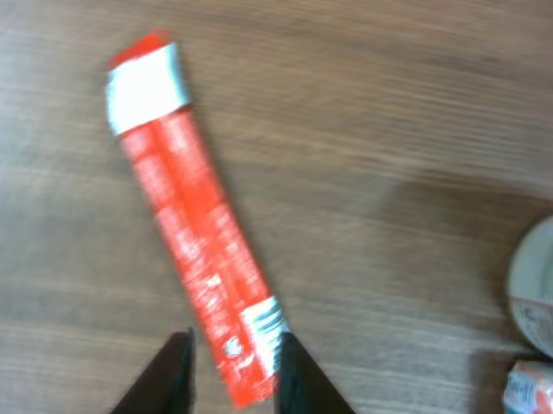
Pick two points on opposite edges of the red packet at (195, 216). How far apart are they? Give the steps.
True size ≈ 15.1 cm
Edges: (128, 47), (267, 397)
Size in the image = √((267 − 128)² + (397 − 47)²) = 377 px
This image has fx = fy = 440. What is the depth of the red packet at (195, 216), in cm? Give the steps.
Distance from the camera = focal length × true size / size in the image = 440 × 15.1 / 377 = 17.6 cm
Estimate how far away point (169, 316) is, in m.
0.183
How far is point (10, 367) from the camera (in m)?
0.177
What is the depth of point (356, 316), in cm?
19.0
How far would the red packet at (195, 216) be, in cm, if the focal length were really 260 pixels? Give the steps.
Distance from the camera = focal length × true size / size in the image = 260 × 15.1 / 377 = 10.4 cm
